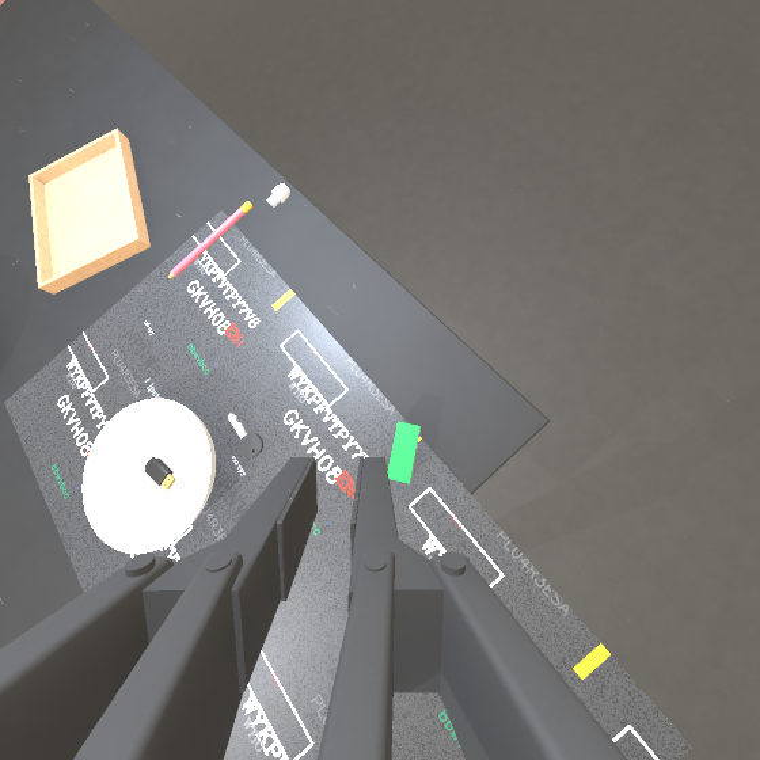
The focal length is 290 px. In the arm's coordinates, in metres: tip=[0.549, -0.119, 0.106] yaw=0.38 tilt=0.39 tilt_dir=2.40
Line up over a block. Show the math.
Block: at (403, 452)
Going straight down, the gripper lands at: (390, 458)
Gap right in the picture ≈ 0.012 m
Gap up in the picture ≈ 0.006 m
Picture right, in the arm's axes = (cos(yaw), sin(yaw)) = (cos(0.38), sin(0.38)) = (0.929, 0.371)
Picture up, in the arm's axes = (-sin(yaw), cos(yaw)) = (-0.371, 0.929)
Move = gap right × picture right + gap up × picture up = 0.012 × (0.929, 0.371) + 0.006 × (-0.371, 0.929) = (0.009, 0.010) m
Goal = tip + move = (0.549, -0.119) + (0.009, 0.010) = (0.558, -0.109) m
Distance to move = √(0.009² + 0.010²) = 0.013 m
Already lined up (within 0.02 m)? 0.013 < 0.02, so yes
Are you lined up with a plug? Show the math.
Plug: at (159, 472)
Going straight down, the gripper lands at: (390, 458)
Gap right in the picture ≈ -0.252 m
Gap up in the picture ≈ -0.018 m
Picture right, in the arm's axes = (cos(yaw), sin(yaw)) = (cos(0.38), sin(0.38)) = (0.929, 0.371)
Picture up, in the arm's axes = (-sin(yaw), cos(yaw)) = (-0.371, 0.929)
Move = gap right × picture right + gap up × picture up = -0.252 × (0.929, 0.371) + (-0.018) × (-0.371, 0.929) = (-0.227, -0.110) m
Goal = tip + move = (0.549, -0.119) + (-0.227, -0.110) = (0.322, -0.229) m
Distance to move = √((-0.227)² + (-0.110)²) = 0.252 m
Lined up (within 0.02 m)? 0.252 ≥ 0.02, so no
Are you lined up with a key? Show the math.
Key: at (246, 440)
Going straight down, the gripper lands at: (390, 458)
Gap right in the picture ≈ -0.159 m
Gap up in the picture ≈ 0.016 m
Picture right, in the arm's axes = (cos(yaw), sin(yaw)) = (cos(0.38), sin(0.38)) = (0.929, 0.371)
Picture up, in the arm's axes = (-sin(yaw), cos(yaw)) = (-0.371, 0.929)
Move = gap right × picture right + gap up × picture up = -0.159 × (0.929, 0.371) + 0.016 × (-0.371, 0.929) = (-0.154, -0.044) m
Goal = tip + move = (0.549, -0.119) + (-0.154, -0.044) = (0.395, -0.163) m
Distance to move = √((-0.154)² + (-0.044)²) = 0.160 m
Lined up (within 0.02 m)? 0.160 ≥ 0.02, so no
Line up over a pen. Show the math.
Pen: at (211, 240)
Going straight down, the gripper lands at: (390, 458)
Gap right in the picture ≈ -0.231 m
Gap up in the picture ≈ 0.266 m
Picture right, in the arm's axes = (cos(yaw), sin(yaw)) = (cos(0.38), sin(0.38)) = (0.929, 0.371)
Picture up, in the arm's axes = (-sin(yaw), cos(yaw)) = (-0.371, 0.929)
Move = gap right × picture right + gap up × picture up = -0.231 × (0.929, 0.371) + 0.266 × (-0.371, 0.929) = (-0.313, 0.161) m
Goal = tip + move = (0.549, -0.119) + (-0.313, 0.161) = (0.236, 0.042) m
Distance to move = √((-0.313)² + 0.161²) = 0.352 m
Already lined up (within 0.02 m)? 0.352 ≥ 0.02, so no
